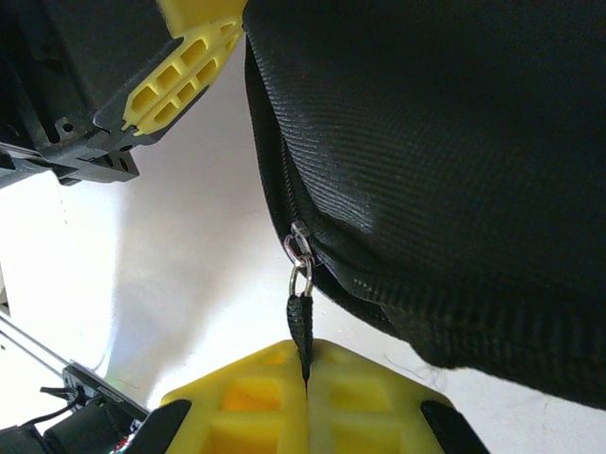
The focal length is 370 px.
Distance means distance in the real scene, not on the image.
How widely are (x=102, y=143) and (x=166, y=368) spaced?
0.991 ft

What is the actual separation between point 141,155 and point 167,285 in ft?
0.382

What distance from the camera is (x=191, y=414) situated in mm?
60

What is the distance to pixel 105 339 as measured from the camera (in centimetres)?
41.9

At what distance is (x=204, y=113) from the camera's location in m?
0.268

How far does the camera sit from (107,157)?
0.149m

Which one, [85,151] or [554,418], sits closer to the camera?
[85,151]

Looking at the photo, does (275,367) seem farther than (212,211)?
No

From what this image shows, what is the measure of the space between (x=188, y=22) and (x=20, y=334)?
0.612m

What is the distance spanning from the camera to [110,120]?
0.386 ft

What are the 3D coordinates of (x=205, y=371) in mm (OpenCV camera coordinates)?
(-86, 130, 334)

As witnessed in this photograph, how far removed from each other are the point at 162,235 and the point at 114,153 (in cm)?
17.9

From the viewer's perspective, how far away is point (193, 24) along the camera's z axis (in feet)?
0.374

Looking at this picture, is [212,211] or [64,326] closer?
[212,211]

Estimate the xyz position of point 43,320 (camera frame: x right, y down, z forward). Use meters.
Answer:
(-0.351, 0.127, 0.500)

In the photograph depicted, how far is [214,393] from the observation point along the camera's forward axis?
6.6 centimetres

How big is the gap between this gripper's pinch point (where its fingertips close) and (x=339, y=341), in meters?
0.164

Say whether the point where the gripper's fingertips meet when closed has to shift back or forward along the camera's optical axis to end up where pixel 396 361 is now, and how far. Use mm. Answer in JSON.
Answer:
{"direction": "forward", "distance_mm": 137}

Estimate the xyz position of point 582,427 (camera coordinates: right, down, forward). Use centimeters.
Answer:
(14.0, 10.0, 18.4)

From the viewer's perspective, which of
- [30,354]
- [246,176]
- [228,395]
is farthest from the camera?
[30,354]

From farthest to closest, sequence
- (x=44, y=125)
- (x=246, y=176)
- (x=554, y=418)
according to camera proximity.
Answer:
(x=246, y=176) → (x=554, y=418) → (x=44, y=125)

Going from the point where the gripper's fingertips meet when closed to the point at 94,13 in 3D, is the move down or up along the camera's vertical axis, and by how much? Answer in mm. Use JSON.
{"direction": "up", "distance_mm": 97}

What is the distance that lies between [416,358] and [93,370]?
41.1 centimetres

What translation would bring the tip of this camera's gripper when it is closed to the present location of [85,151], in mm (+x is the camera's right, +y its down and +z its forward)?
(-72, -58, 27)

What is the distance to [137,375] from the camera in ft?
1.306

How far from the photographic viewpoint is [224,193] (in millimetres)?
275

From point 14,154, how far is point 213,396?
10.5 centimetres
